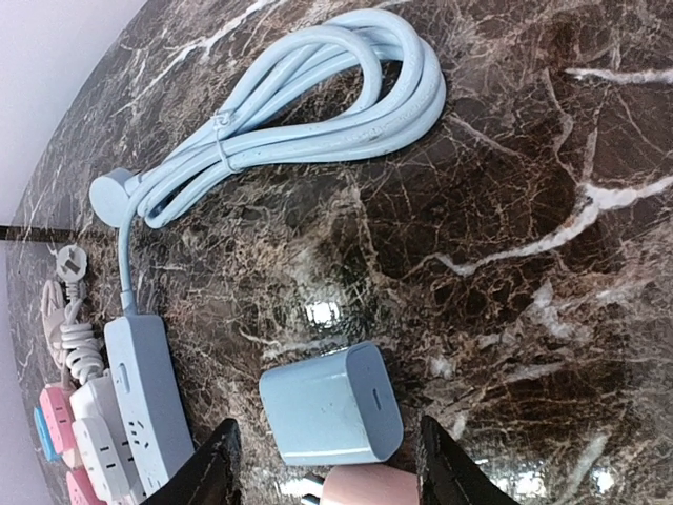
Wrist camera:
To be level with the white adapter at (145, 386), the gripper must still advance 2.6 in.
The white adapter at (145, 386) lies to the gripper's left.
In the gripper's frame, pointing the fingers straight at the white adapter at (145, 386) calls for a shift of 4.1 in left and 2.3 in down.
